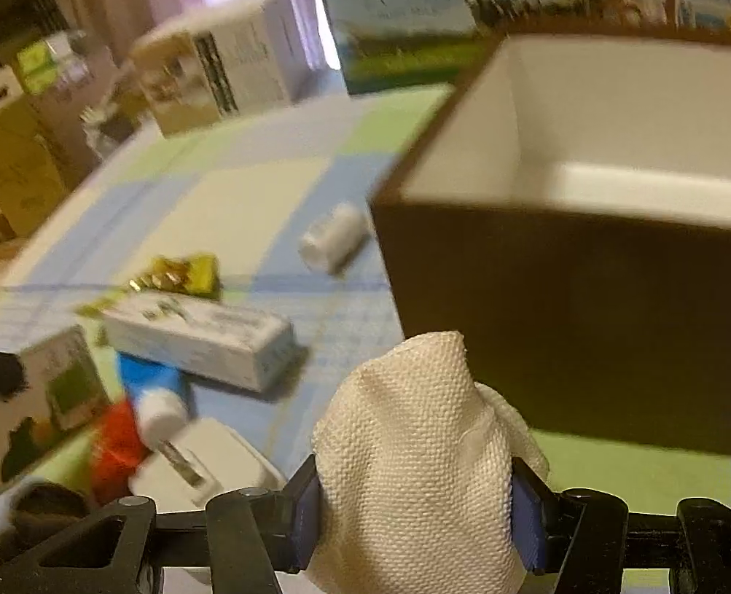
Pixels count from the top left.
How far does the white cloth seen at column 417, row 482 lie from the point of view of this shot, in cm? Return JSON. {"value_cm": 11.2}
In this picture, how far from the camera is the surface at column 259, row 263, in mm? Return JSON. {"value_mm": 394}
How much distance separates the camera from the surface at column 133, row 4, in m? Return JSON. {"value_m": 1.540}
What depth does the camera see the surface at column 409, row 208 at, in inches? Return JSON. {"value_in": 7.1}
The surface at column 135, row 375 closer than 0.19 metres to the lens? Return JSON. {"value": false}
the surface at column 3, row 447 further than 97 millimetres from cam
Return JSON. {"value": true}
